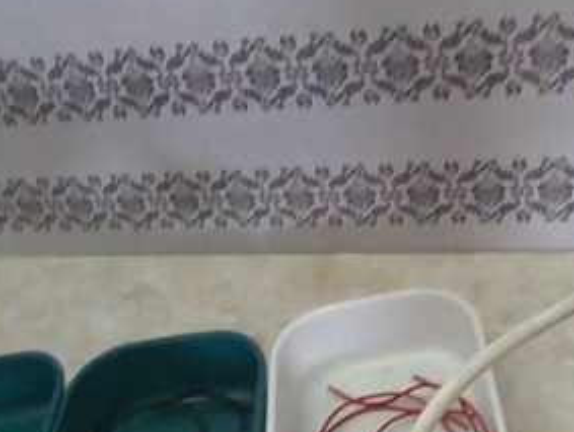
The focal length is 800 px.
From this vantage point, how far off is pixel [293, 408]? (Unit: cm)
~62.2 cm
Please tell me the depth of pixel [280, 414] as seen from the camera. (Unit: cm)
~59.5 cm
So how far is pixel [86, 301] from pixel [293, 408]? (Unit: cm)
~30.3 cm
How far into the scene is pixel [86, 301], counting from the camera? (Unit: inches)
~32.9 in
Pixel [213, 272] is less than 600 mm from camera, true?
no
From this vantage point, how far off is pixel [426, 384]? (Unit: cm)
~62.6 cm
